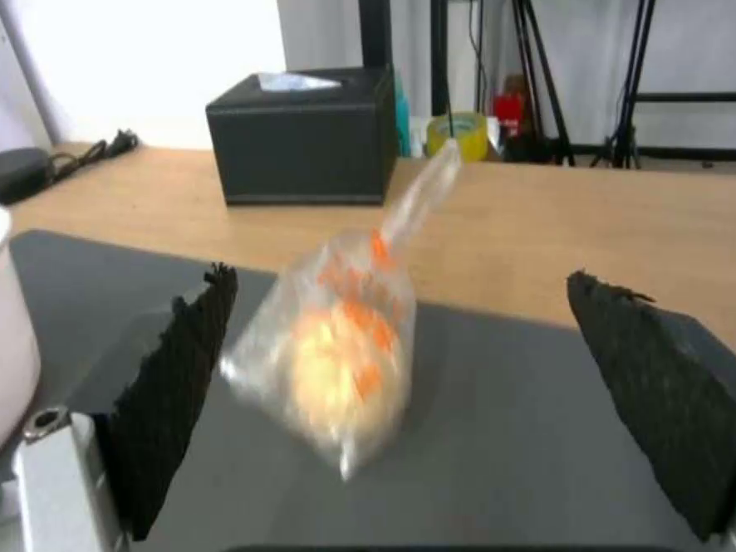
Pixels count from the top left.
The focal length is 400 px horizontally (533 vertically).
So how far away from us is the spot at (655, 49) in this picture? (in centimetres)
About 216.5cm
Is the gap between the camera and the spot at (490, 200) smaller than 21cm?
No
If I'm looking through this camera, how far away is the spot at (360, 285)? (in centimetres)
About 25.1cm
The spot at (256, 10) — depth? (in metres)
About 0.576m
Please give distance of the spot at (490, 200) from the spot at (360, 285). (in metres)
About 0.238m
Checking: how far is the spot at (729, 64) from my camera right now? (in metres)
About 2.076m
